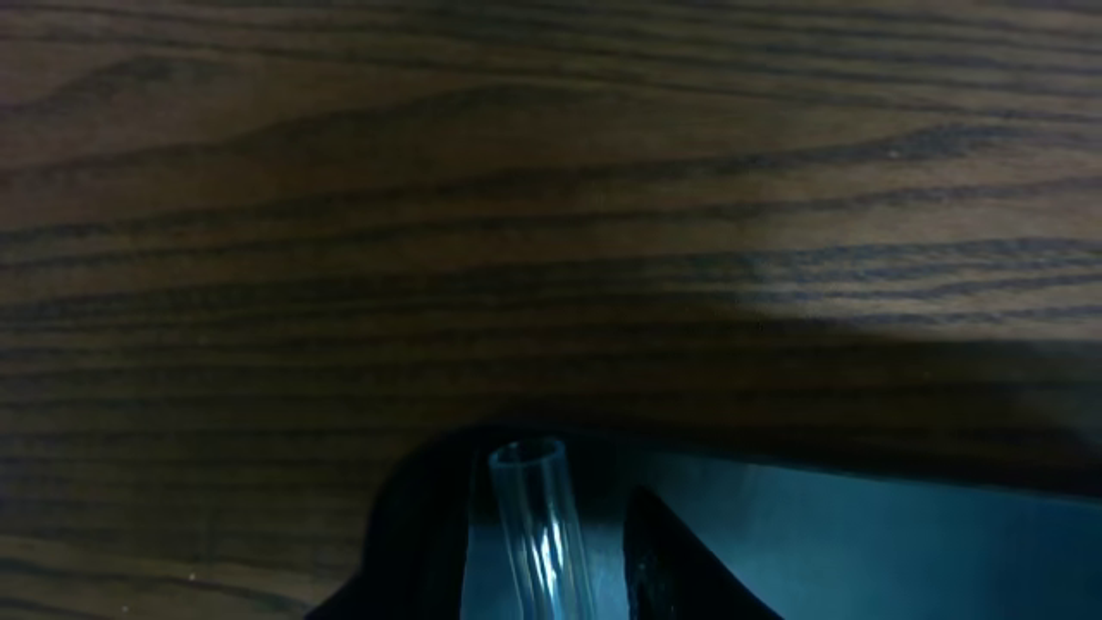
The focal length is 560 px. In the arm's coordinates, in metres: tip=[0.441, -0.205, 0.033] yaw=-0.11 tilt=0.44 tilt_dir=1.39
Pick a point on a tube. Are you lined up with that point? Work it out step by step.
Tube: at (529, 472)
Spot straight below the gripper: (544, 467)
Offset right in the image ≈ -0.003 m
Offset up in the image ≈ 0.000 m
Image right, in the arm's axes = (cos(yaw), sin(yaw)) = (cos(-0.11), sin(-0.11)) = (0.994, -0.110)
Image up, in the arm's axes = (-sin(yaw), cos(yaw)) = (0.110, 0.994)
Move = offset right × image right + offset up × image up = -0.003 × (0.994, -0.110) + 0.000 × (0.110, 0.994) = (-0.003, 0.000) m
New position = tip + move = (0.441, -0.205) + (-0.003, 0.000) = (0.438, -0.205) m
Length of the move = √((-0.003)² + 0.000²) = 0.003 m
Lined up (within 0.02 m)? 0.003 < 0.02, so yes
